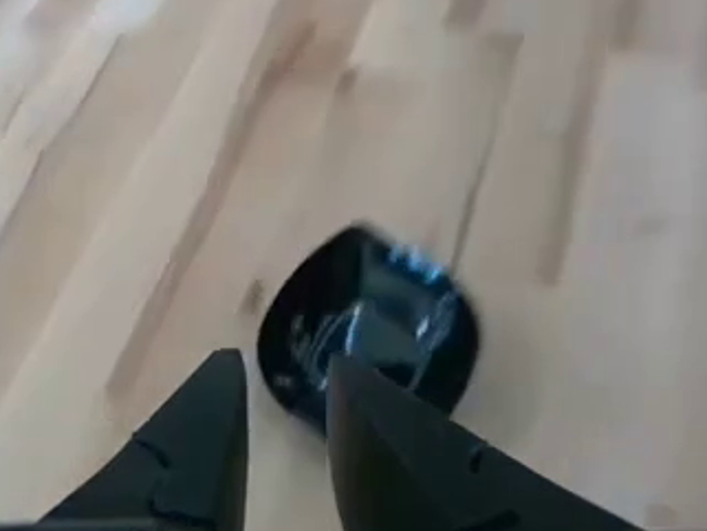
Let me know the depth of pixel (225, 278). [centimetres] -> 33.7 centimeters
Which object, pixel (137, 278) or the plate near (371, 318), has more distance to the camera? -> Pixel (137, 278)
Give the depth of pixel (29, 369) relative to the camera. [centimetres] -> 31.2 centimeters
What is the true 3D distance from pixel (252, 488) to the plate near (371, 318)? [centimetres] -> 8.4 centimeters
Give the depth of pixel (670, 527) relative to the camera. [centimetres] -> 28.1 centimeters
